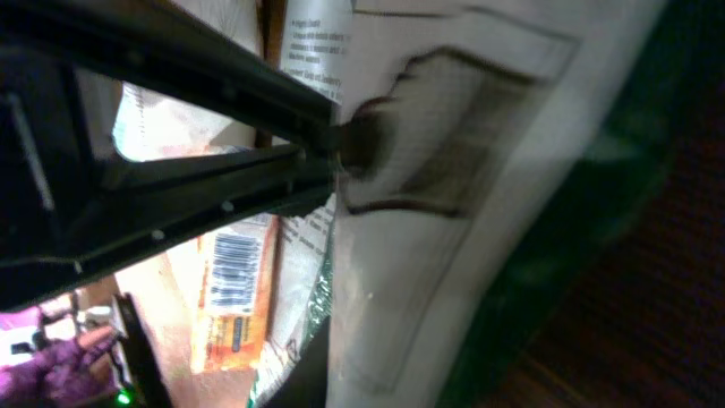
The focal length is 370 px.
Operator: What is the direct line distance between the point at 662,277 and the point at 77,181? (in inches) No need to be exact. Spell it out.
Robot: four inches
Operator: In this picture, how far from the camera is the point at 564,365? (in inches) No need to be exact. Spell it out.
Robot: three inches
Operator: What distance separates the point at 79,158 from the camera? (in inches) No need to be exact. Spell it out.
Robot: three inches
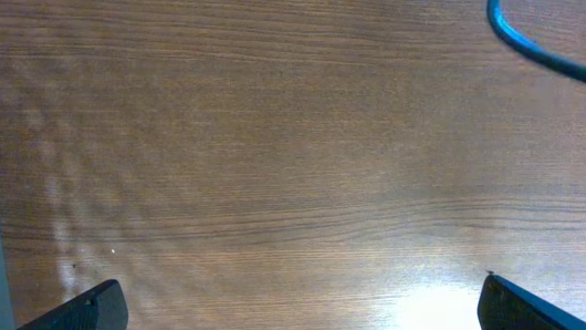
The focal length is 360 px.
Operator: What is the direct line distance between the point at 509,244 and the point at 335,106? (in inches) No need to be exact. Spell it out.
Robot: nine inches
Operator: In this picture, how far from the camera is the point at 335,106? (in inches) No need to be exact. Spell it out.
Robot: thirteen inches
Operator: What distance separates the point at 540,217 from the camera? (in inches) No need to be exact. Spell it out.
Robot: fourteen inches
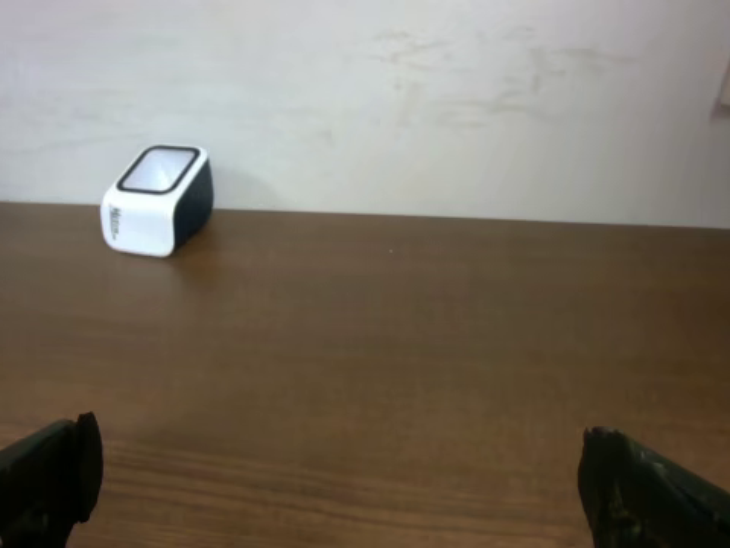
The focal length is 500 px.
Operator: What is the direct line distance between the point at 102,191 and the point at 5,378? (in inches) No need to be exact. Spell it out.
Robot: fourteen inches
Operator: In this picture, how far from the camera is the point at 102,191? (in inches) No need to be exact. Spell it out.
Robot: twenty-five inches
Operator: What distance separates the point at 297,203 from the camera? (in inches) No need to be exact. Spell it out.
Robot: twenty-five inches
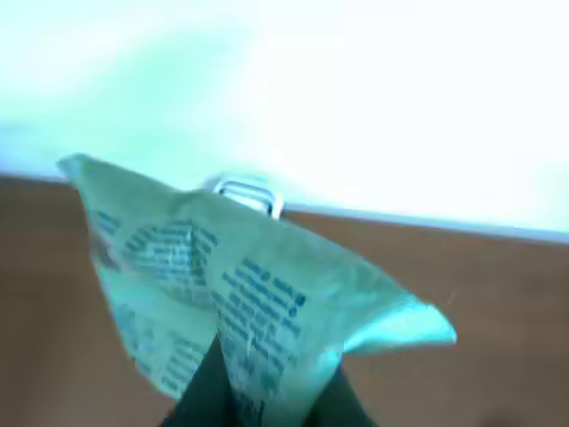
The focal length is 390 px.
Operator: What is the direct line distance between the point at 267,246 and the point at 554,70? (in inches) No need to be exact. Spell it out.
Robot: fourteen inches
Operator: In this picture, how far from the camera is the point at 321,93? (in inches) No need to be exact. Spell it out.
Robot: sixteen inches
Operator: What distance separates the point at 554,70 from the camera? (in inches) No need to be exact. Spell it out.
Robot: thirteen inches
